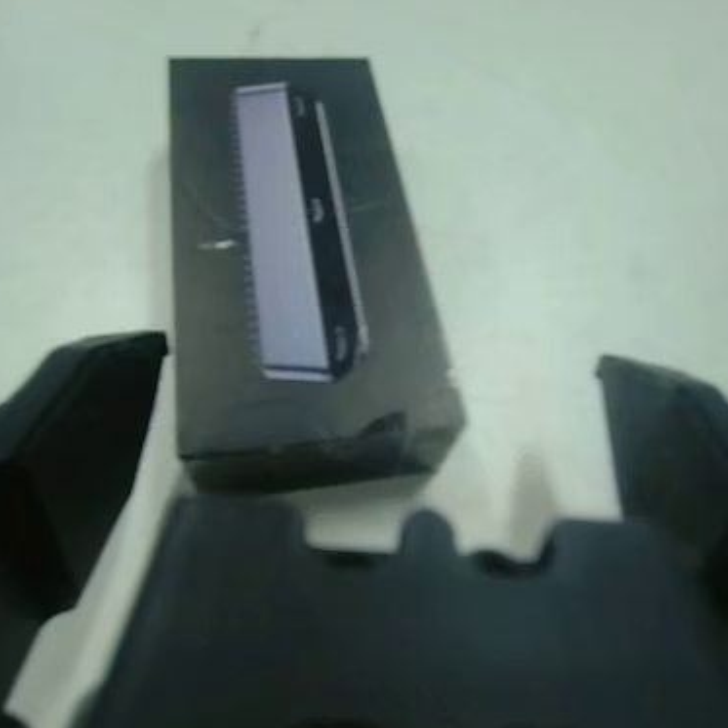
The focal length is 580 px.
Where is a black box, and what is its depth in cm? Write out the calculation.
Position in the image: (313, 365)
Endpoints: (175, 277), (423, 267)
Apparent size = sqrt((423 - 175)^2 + (277 - 267)^2) = 248 px
True size: about 5.1 cm
Depth = focal length * true size / apparent size = 580 * 5.1 / 248 = 11.9 cm
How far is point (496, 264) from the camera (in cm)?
15.9
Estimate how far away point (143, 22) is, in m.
0.189
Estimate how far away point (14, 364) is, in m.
0.130
